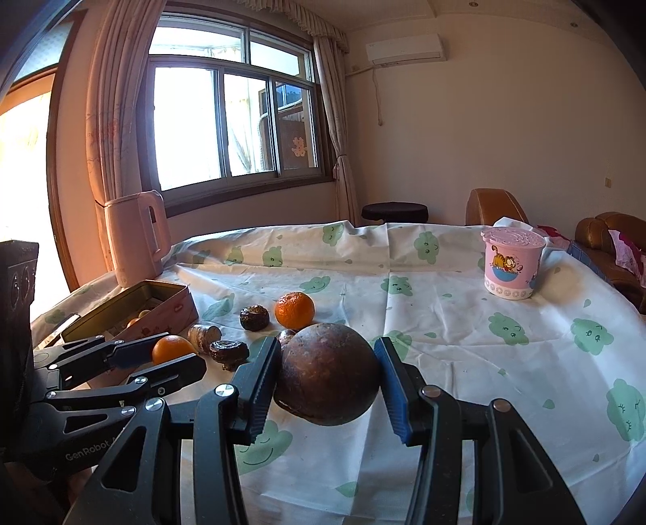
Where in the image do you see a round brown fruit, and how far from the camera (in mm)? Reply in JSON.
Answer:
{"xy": [328, 373], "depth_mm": 89}

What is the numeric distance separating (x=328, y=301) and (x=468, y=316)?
182 mm

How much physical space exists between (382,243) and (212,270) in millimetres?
333

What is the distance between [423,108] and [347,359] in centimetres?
260.6

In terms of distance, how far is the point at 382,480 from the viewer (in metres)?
0.110

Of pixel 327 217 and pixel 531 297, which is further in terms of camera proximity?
pixel 327 217

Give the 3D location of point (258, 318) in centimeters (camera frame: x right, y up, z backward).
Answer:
(-7.9, -4.7, -28.1)

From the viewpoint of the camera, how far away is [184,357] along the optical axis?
129 millimetres

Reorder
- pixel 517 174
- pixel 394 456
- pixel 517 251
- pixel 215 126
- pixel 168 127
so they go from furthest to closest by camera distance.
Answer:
pixel 517 174
pixel 215 126
pixel 168 127
pixel 517 251
pixel 394 456

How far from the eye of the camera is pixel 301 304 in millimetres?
273

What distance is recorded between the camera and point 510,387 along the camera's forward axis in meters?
0.153

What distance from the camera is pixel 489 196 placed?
111.9 cm

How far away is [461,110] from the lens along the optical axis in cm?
166.2

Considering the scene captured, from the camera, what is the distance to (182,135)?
45.29 inches

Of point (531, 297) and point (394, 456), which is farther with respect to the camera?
point (531, 297)

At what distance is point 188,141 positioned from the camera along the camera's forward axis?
1198 mm

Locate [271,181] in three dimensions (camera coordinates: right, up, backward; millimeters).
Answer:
(-423, 751, -1782)

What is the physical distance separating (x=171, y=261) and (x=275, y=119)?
65.67 inches
